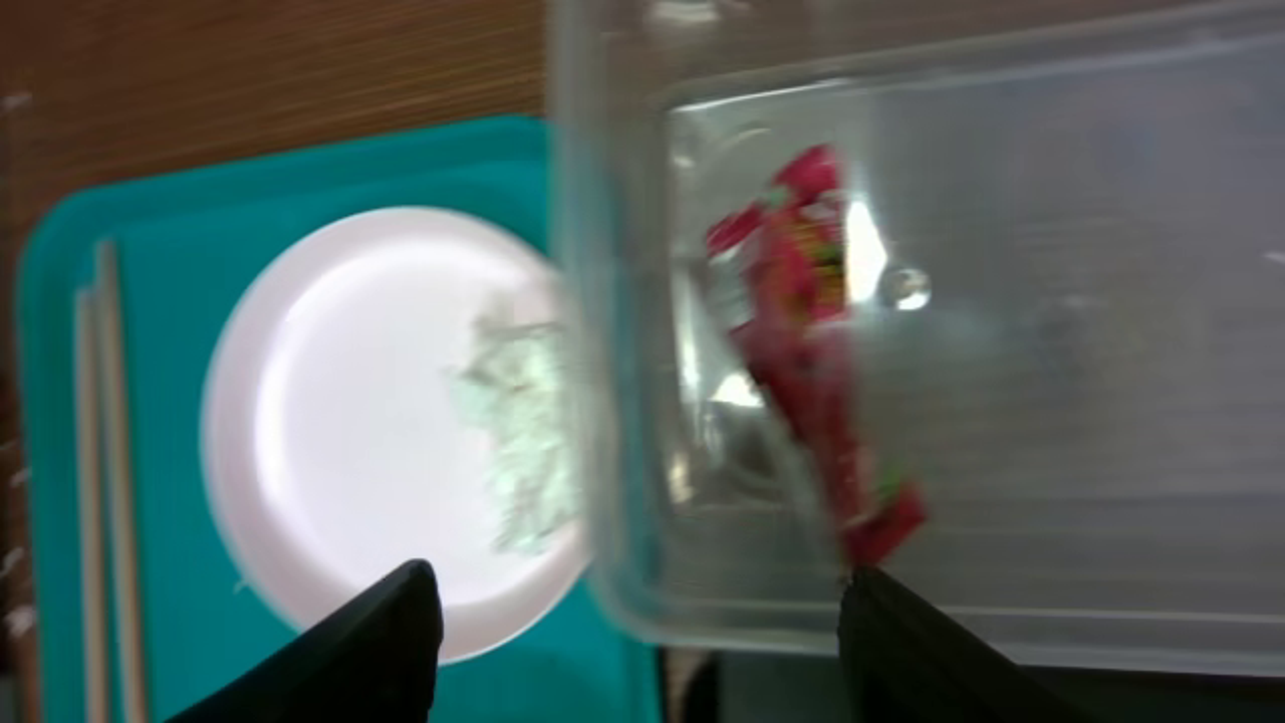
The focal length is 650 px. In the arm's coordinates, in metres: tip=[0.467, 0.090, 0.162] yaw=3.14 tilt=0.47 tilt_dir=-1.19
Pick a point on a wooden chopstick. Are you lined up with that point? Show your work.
Wooden chopstick: at (109, 272)
Where the gripper would land: (716, 452)
Error right in the image ≈ -0.294 m
Error up in the image ≈ 0.078 m
Image right, in the arm's axes = (cos(yaw), sin(yaw)) = (cos(3.14), sin(3.14)) = (-1.000, 0.002)
Image up, in the arm's axes = (-sin(yaw), cos(yaw)) = (-0.002, -1.000)
Move = error right × image right + error up × image up = -0.294 × (-1.000, 0.002) + 0.078 × (-0.002, -1.000) = (0.294, -0.079) m
Target = tip + move = (0.467, 0.090) + (0.294, -0.079) = (0.761, 0.011) m
Distance to move = √(0.294² + (-0.079)²) = 0.304 m
Lined up (within 0.02 m)? 0.304 ≥ 0.02, so no
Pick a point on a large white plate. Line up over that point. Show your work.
Large white plate: at (346, 458)
Where the gripper would land: (716, 452)
Error right in the image ≈ -0.162 m
Error up in the image ≈ -0.009 m
Image right, in the arm's axes = (cos(yaw), sin(yaw)) = (cos(3.14), sin(3.14)) = (-1.000, 0.002)
Image up, in the arm's axes = (-sin(yaw), cos(yaw)) = (-0.002, -1.000)
Move = error right × image right + error up × image up = -0.162 × (-1.000, 0.002) + (-0.009) × (-0.002, -1.000) = (0.162, 0.009) m
Target = tip + move = (0.467, 0.090) + (0.162, 0.009) = (0.629, 0.099) m
Distance to move = √(0.162² + 0.009²) = 0.162 m
Lined up before moving (within 0.02 m)? 0.162 ≥ 0.02, so no
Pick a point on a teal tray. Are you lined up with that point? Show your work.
Teal tray: at (197, 223)
Where the gripper would land: (716, 452)
Error right in the image ≈ -0.243 m
Error up in the image ≈ 0.099 m
Image right, in the arm's axes = (cos(yaw), sin(yaw)) = (cos(3.14), sin(3.14)) = (-1.000, 0.002)
Image up, in the arm's axes = (-sin(yaw), cos(yaw)) = (-0.002, -1.000)
Move = error right × image right + error up × image up = -0.243 × (-1.000, 0.002) + 0.099 × (-0.002, -1.000) = (0.243, -0.099) m
Target = tip + move = (0.467, 0.090) + (0.243, -0.099) = (0.710, -0.009) m
Distance to move = √(0.243² + (-0.099)²) = 0.262 m
Lined up (within 0.02 m)? 0.262 ≥ 0.02, so no
